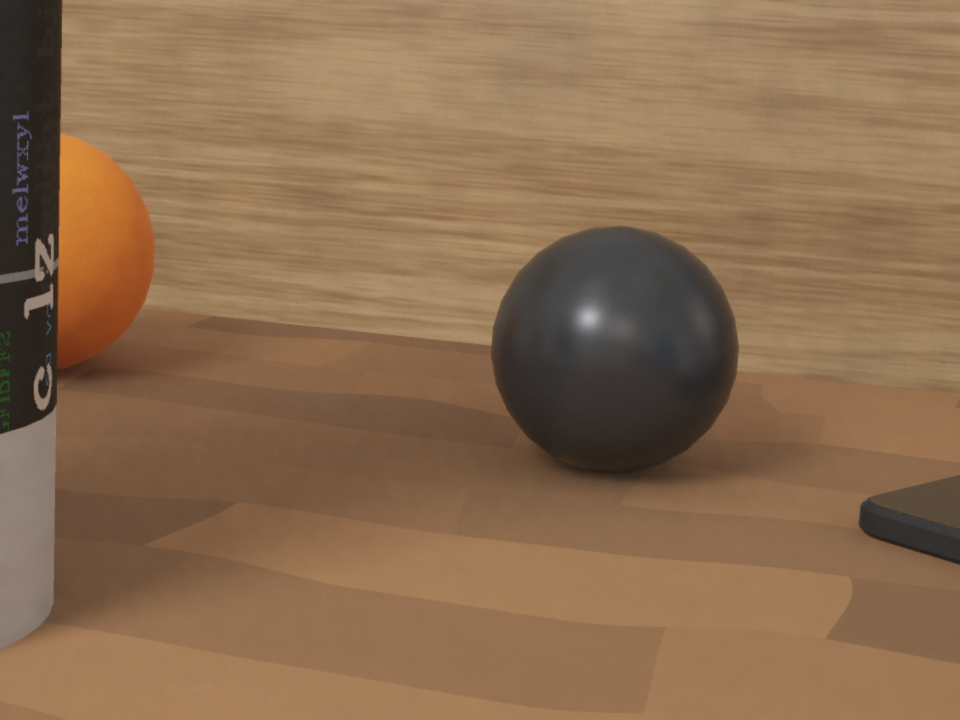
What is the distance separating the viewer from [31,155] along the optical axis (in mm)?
287

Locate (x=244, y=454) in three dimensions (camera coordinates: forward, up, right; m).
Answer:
(0.443, -0.025, -0.063)

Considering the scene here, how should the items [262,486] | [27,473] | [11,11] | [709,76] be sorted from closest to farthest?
1. [11,11]
2. [27,473]
3. [262,486]
4. [709,76]

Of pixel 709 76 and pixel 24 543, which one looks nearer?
pixel 24 543

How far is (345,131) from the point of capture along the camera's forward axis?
76.5cm

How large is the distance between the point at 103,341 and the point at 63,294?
0.093 ft

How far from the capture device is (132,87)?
0.787 meters

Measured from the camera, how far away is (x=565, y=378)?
41.7 centimetres

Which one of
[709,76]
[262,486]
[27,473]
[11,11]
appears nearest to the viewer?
[11,11]

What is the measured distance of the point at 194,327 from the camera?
0.624 m

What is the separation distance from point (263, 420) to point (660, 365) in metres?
0.130

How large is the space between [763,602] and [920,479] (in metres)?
0.131

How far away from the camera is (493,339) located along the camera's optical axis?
44.2cm

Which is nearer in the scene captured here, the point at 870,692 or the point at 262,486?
the point at 870,692

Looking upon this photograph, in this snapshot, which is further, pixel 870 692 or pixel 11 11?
pixel 870 692

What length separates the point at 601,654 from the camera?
31.3cm

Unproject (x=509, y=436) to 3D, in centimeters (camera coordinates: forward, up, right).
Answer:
(48.3, -2.2, 0.9)

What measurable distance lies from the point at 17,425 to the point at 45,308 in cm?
2.2

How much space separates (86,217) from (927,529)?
0.859 feet

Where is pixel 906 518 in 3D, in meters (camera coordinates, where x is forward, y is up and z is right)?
(0.394, -0.038, 0.102)

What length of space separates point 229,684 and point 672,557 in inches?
4.94

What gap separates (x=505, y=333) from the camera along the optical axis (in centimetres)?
43.1

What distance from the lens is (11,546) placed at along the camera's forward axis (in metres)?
0.296
